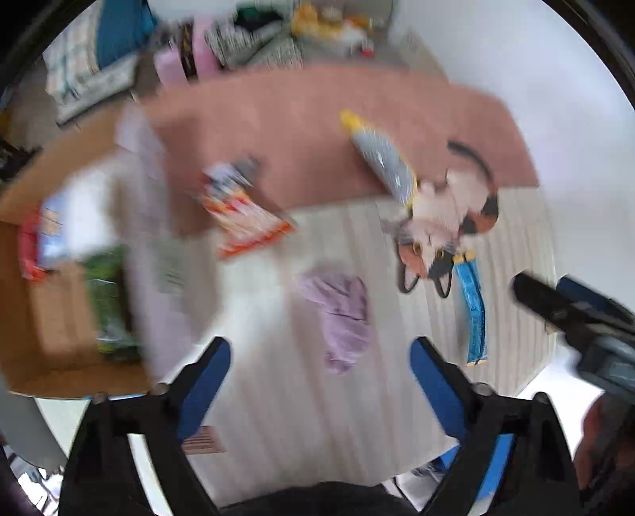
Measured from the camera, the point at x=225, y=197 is 21.3 cm away.
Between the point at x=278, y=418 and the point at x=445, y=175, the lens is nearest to the point at x=278, y=418.
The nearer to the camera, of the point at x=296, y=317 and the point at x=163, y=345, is the point at x=163, y=345.
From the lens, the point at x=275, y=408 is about 25.0 cm away.
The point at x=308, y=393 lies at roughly 25.8 cm from the camera.
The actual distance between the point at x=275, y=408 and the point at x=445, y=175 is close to 38.5 cm.
